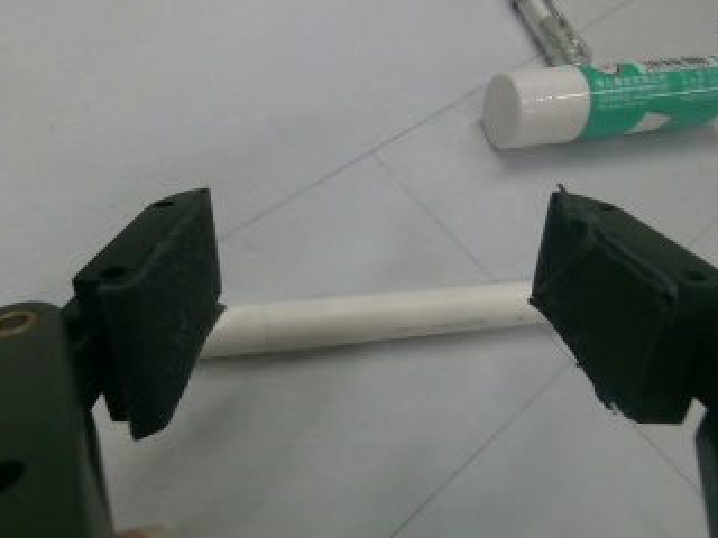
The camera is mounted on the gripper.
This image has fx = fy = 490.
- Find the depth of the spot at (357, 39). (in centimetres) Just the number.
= 19.5
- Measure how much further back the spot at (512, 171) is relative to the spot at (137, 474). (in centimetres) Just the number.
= 5.8
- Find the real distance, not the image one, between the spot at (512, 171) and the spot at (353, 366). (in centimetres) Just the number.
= 9.2
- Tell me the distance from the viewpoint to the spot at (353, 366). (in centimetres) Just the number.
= 13.5
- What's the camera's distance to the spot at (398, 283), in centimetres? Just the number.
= 14.9
